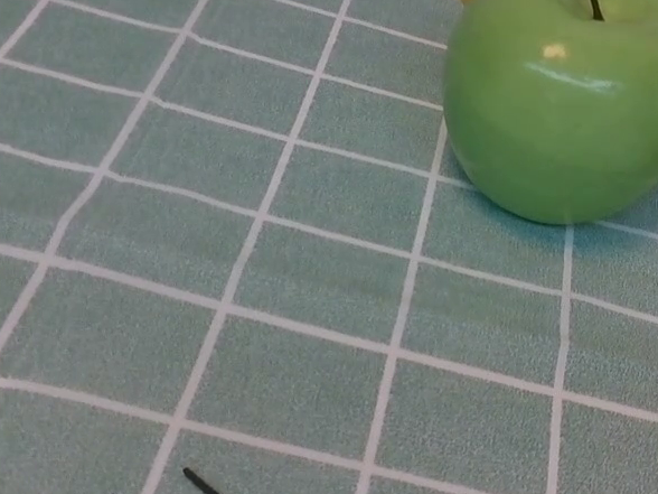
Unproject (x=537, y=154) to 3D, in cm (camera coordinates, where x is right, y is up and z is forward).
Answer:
(6.2, 2.8, 29.5)

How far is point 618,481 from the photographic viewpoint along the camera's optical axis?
26.1cm

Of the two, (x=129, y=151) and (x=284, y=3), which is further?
(x=284, y=3)

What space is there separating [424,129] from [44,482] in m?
0.181

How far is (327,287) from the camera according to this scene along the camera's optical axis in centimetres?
29.4

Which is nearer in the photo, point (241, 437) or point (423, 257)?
point (241, 437)

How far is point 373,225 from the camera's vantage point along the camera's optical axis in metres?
0.316

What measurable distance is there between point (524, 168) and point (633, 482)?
0.098 meters

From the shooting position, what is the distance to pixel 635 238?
333mm

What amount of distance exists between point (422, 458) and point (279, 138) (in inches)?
5.04

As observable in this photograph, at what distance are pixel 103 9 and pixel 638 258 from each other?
205 millimetres

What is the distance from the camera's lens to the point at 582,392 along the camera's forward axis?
0.281 meters

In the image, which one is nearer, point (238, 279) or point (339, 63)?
point (238, 279)

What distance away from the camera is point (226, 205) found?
0.312 m

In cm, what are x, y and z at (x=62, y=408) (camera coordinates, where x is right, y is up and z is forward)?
(-6.4, -3.9, 25.2)

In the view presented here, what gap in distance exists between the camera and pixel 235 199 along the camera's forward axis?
0.314m

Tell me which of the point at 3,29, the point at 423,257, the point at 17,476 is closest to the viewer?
the point at 17,476

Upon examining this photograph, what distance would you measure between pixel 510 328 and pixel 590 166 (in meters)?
0.054

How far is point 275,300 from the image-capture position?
288mm

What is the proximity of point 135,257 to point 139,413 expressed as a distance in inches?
2.11

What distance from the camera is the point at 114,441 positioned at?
24.7 centimetres

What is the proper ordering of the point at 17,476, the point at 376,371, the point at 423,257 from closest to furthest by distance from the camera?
the point at 17,476 < the point at 376,371 < the point at 423,257

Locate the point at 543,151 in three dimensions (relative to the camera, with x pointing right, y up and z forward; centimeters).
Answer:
(6.3, 2.8, 29.4)
